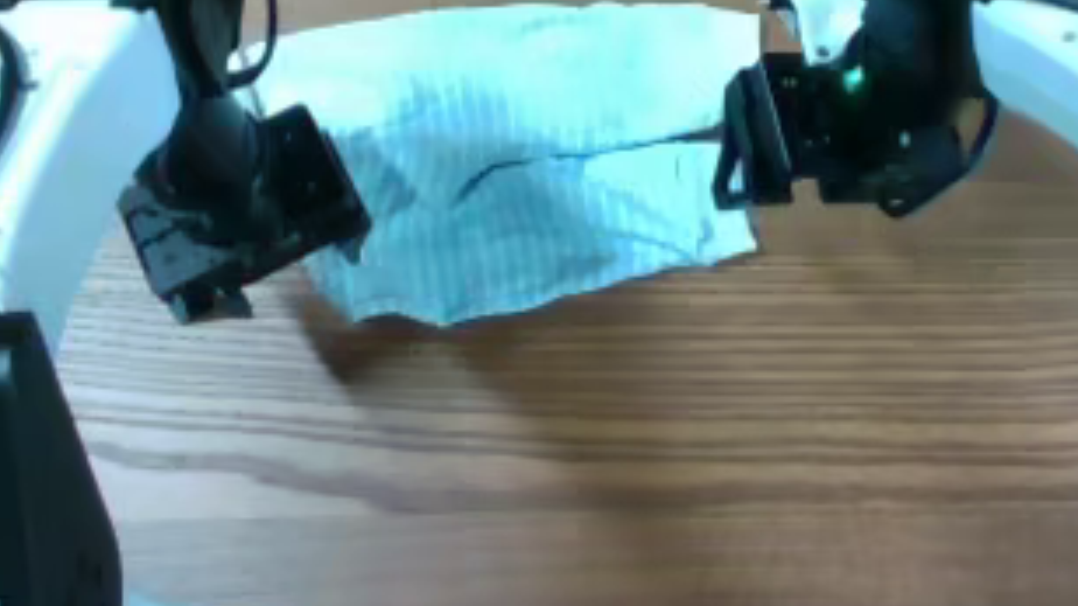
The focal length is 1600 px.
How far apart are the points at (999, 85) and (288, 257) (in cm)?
36.2
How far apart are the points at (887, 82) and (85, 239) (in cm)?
34.9
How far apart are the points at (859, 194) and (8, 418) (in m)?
0.429
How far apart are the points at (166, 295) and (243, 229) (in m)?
0.049
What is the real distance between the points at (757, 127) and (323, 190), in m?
0.210
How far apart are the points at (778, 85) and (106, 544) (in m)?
0.374
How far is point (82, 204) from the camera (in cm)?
53.4
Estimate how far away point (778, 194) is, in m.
0.756
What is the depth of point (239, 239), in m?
0.750
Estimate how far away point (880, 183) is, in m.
0.758
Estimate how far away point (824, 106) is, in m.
0.745
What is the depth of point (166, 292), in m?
0.749
